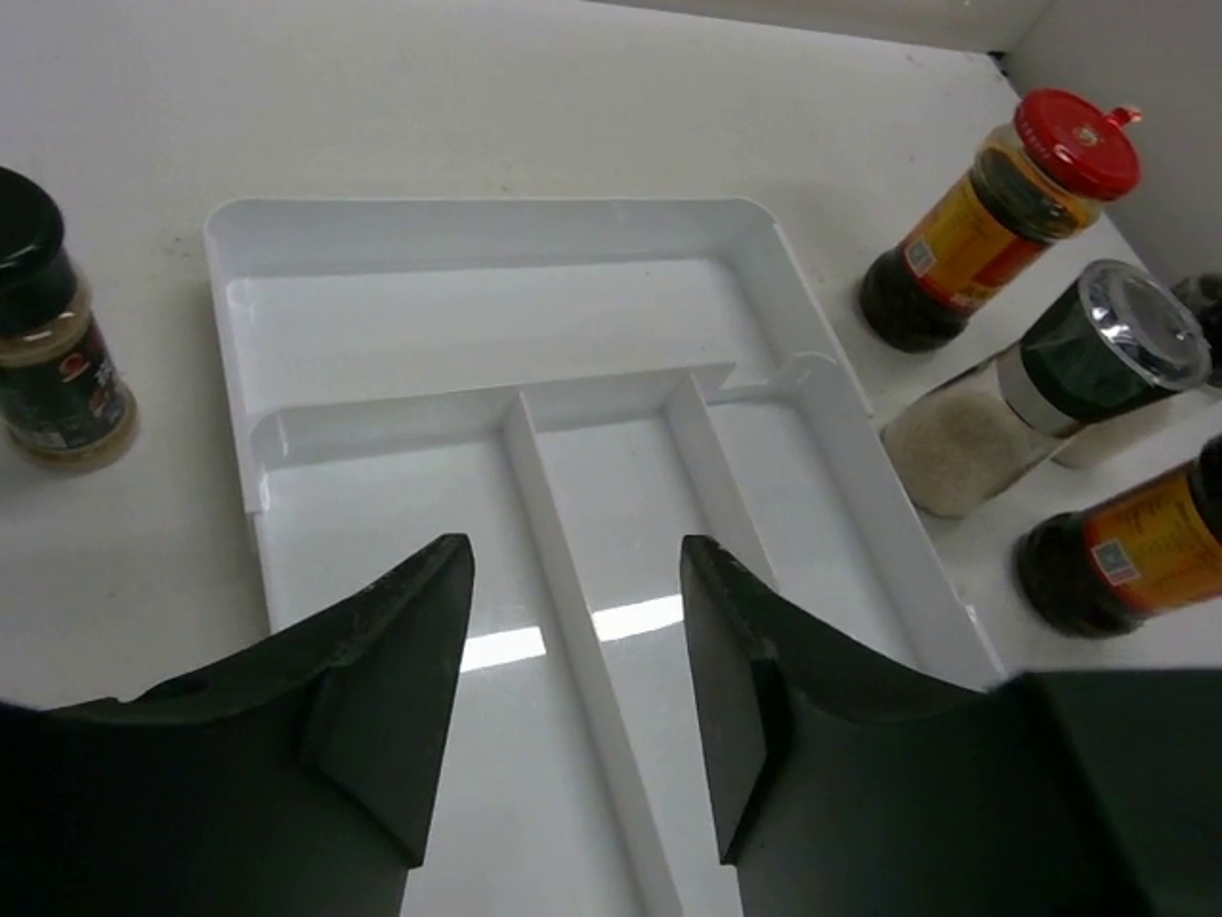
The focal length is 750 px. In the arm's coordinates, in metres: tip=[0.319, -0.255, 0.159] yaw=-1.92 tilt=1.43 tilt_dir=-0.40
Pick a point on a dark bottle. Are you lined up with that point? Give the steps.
Dark bottle: pixel (1121, 562)
Where the gripper would land if it went straight down: (453, 710)
Gap right in the picture ≈ 0.287 m
Gap up in the picture ≈ 0.074 m
Picture right, in the arm's axes = (cos(yaw), sin(yaw)) = (cos(-1.92), sin(-1.92)) = (-0.342, -0.940)
Picture up, in the arm's axes = (-sin(yaw), cos(yaw)) = (0.940, -0.342)
Move = gap right * picture right + gap up * picture up = 0.287 * (-0.342, -0.940) + 0.074 * (0.940, -0.342) = (-0.029, -0.295) m
Target = tip + move = (0.319, -0.255) + (-0.029, -0.295) = (0.290, -0.550) m
Distance to move = sqrt((-0.029)^2 + (-0.295)^2) = 0.296 m
Lined up (within 0.02 m)? 0.296 >= 0.02, so no
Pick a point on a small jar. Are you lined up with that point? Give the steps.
Small jar: pixel (1045, 170)
Where the gripper would land if it went straight down: (453, 710)
Gap right in the picture ≈ 0.221 m
Gap up in the picture ≈ 0.223 m
Picture right, in the arm's axes = (cos(yaw), sin(yaw)) = (cos(-1.92), sin(-1.92)) = (-0.342, -0.940)
Picture up, in the arm's axes = (-sin(yaw), cos(yaw)) = (0.940, -0.342)
Move = gap right * picture right + gap up * picture up = 0.221 * (-0.342, -0.940) + 0.223 * (0.940, -0.342) = (0.134, -0.284) m
Target = tip + move = (0.319, -0.255) + (0.134, -0.284) = (0.453, -0.539) m
Distance to move = sqrt(0.134^2 + (-0.284)^2) = 0.314 m
Lined up (within 0.02 m)? 0.314 >= 0.02, so no
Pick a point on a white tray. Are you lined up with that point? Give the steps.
White tray: pixel (579, 383)
Where the gripper would land if it went straight down: (453, 710)
Gap right in the picture ≈ 0.034 m
Gap up in the picture ≈ 0.127 m
Picture right, in the arm's axes = (cos(yaw), sin(yaw)) = (cos(-1.92), sin(-1.92)) = (-0.342, -0.940)
Picture up, in the arm's axes = (-sin(yaw), cos(yaw)) = (0.940, -0.342)
Move = gap right * picture right + gap up * picture up = 0.034 * (-0.342, -0.940) + 0.127 * (0.940, -0.342) = (0.108, -0.075) m
Target = tip + move = (0.319, -0.255) + (0.108, -0.075) = (0.427, -0.330) m
Distance to move = sqrt(0.108^2 + (-0.075)^2) = 0.131 m
Lined up (within 0.02 m)? 0.131 >= 0.02, so no
